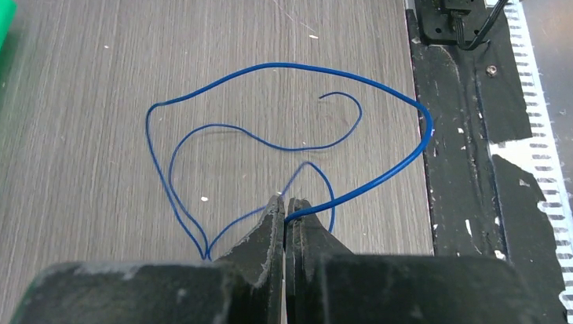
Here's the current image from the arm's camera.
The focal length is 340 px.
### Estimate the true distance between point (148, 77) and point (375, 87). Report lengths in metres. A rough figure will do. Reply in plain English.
The Euclidean distance from point (148, 77) to point (375, 87) measures 0.21 metres.

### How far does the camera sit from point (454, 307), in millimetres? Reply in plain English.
From the lens, point (454, 307) is about 31 millimetres away.

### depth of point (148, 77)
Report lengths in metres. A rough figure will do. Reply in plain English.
From where the picture was taken, point (148, 77) is about 0.31 metres away.

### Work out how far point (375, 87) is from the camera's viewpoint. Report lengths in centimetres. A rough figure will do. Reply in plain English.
The range from the camera to point (375, 87) is 32 centimetres.

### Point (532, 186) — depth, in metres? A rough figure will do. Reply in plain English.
Point (532, 186) lies at roughly 0.29 metres from the camera.

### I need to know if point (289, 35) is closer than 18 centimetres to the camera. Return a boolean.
false

